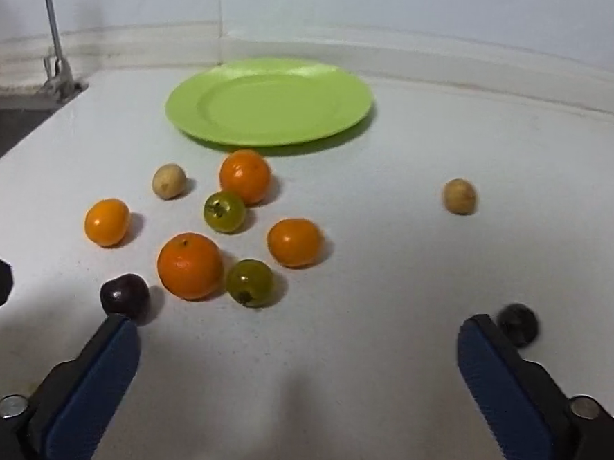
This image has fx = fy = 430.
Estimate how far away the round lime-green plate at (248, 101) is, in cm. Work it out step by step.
True size ≈ 21.8 cm
Edges: (167, 103), (372, 103)
Size in pixels = 372 − 167 = 205 px
Distance from the camera = focal length × true size ÷ size in pixels = 430 × 21.8 ÷ 205 = 45.7 cm
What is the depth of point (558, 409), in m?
0.065
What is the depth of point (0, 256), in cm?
27.1
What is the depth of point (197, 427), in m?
0.183
